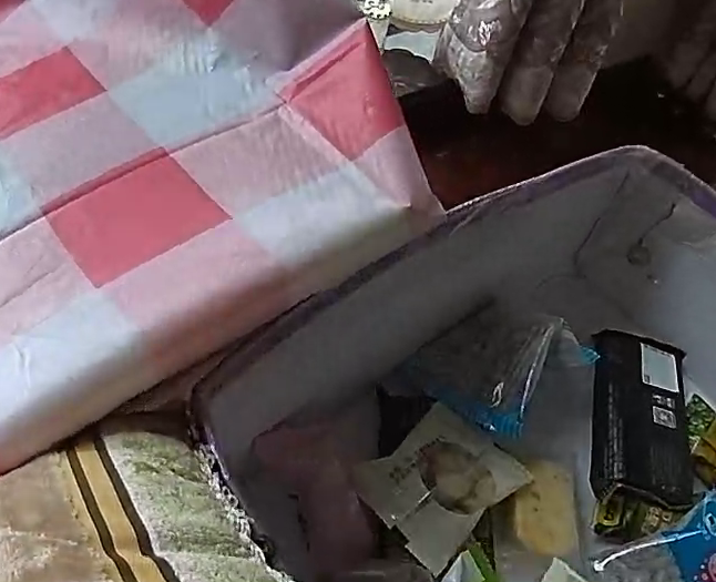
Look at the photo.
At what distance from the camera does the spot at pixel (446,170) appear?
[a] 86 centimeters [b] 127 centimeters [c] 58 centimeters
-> [b]
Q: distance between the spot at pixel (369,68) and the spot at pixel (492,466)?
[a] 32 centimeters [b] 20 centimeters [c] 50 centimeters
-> [b]
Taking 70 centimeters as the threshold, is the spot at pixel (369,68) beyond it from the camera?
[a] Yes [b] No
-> [b]
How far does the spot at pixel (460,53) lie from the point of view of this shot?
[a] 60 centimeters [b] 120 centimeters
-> [b]
